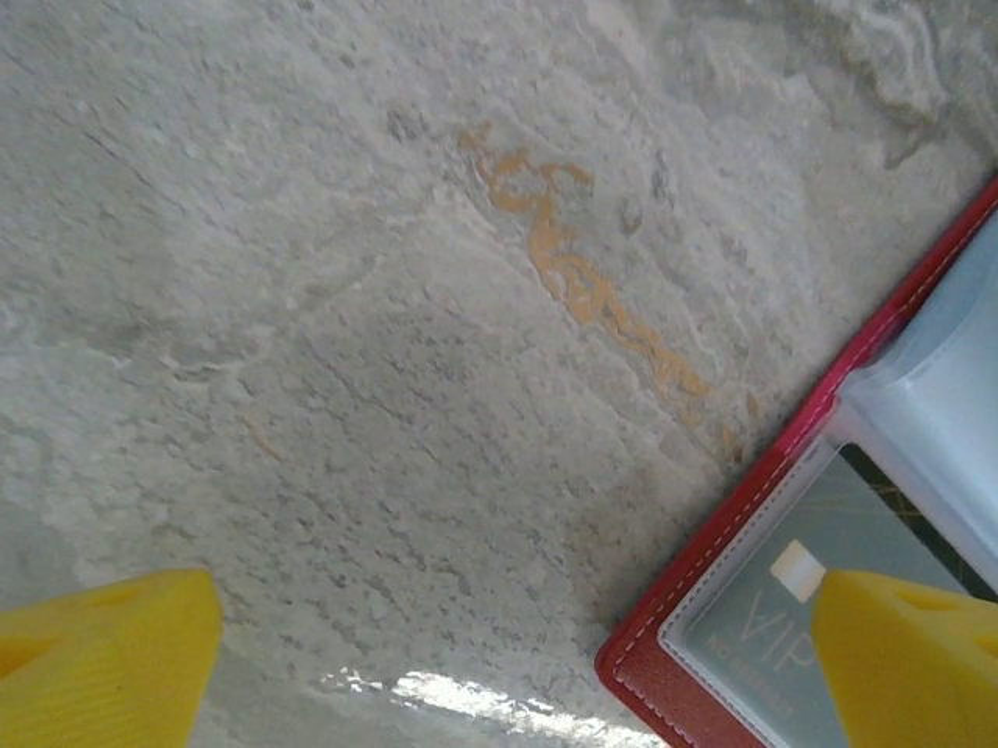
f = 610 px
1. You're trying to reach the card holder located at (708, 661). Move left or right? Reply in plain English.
I'd say right.
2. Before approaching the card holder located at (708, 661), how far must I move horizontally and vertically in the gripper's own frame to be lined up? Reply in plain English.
It's 3.8 cm to the right and 3.1 cm down.
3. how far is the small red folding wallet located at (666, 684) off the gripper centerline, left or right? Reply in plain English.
Best guess: 3.0 cm to the right.
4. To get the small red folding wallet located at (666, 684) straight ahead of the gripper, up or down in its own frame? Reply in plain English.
The gripper should go down.
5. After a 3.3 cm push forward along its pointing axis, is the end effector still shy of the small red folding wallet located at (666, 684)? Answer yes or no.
no
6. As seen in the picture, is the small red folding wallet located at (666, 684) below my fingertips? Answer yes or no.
Yes.
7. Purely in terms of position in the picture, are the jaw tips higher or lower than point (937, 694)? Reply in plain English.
In the picture, the jaw tips appear higher than point (937, 694).
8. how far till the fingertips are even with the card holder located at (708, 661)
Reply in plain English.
1.6 cm along the approach axis.
